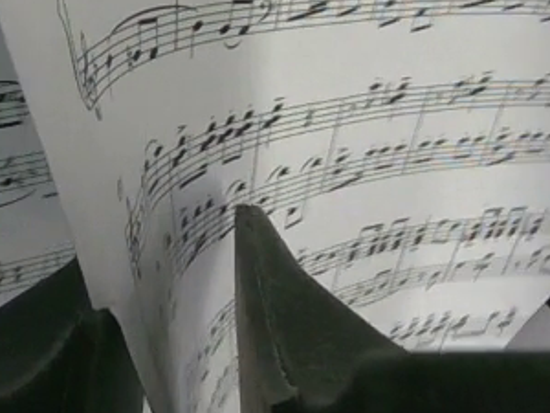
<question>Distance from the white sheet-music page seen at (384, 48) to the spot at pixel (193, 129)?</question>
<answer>Roughly 0.046 m.</answer>
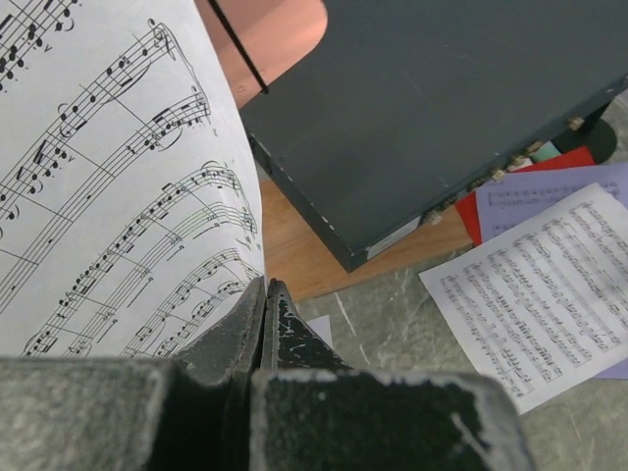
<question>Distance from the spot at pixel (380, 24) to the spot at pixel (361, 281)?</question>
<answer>Roughly 0.338 m.</answer>
